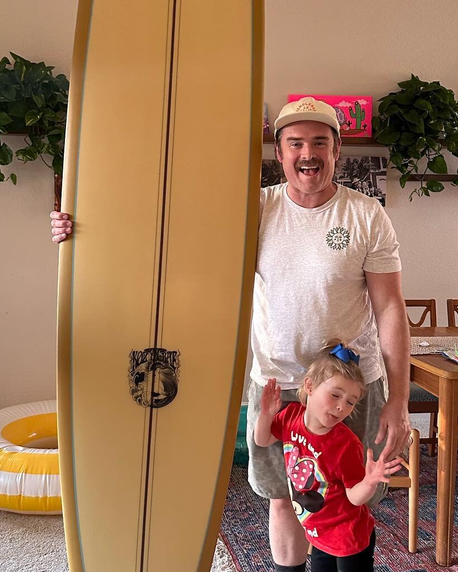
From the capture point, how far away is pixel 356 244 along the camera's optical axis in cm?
172

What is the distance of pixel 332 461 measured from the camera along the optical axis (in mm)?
1672

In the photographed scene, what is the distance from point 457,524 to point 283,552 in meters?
1.11

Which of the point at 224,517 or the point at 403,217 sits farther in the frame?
the point at 403,217

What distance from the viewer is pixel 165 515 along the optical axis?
1.85 m

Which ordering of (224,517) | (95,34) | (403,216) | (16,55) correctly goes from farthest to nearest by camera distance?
1. (403,216)
2. (16,55)
3. (224,517)
4. (95,34)

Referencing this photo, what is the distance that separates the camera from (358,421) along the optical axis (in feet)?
5.95

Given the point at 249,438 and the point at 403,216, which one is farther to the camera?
the point at 403,216

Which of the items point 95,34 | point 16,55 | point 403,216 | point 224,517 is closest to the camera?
point 95,34

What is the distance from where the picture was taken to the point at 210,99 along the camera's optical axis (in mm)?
1800

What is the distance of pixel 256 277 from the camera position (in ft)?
6.34

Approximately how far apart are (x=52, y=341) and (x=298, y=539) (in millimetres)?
2163

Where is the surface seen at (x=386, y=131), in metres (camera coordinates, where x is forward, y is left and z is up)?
(3.83, -0.84, 0.83)

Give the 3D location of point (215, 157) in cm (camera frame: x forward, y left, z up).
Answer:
(181, 3, 32)

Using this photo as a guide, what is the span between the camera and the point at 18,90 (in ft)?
10.7

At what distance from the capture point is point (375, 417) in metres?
1.82

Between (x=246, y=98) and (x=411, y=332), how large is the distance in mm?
1776

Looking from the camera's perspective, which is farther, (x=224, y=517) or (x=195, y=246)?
(x=224, y=517)

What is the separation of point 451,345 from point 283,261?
1.39 m

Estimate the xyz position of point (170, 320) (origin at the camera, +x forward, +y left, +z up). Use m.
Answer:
(1.82, 0.14, -0.08)

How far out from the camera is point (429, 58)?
4032 millimetres

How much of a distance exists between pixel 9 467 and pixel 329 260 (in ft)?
5.53

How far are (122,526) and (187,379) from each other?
0.39 metres
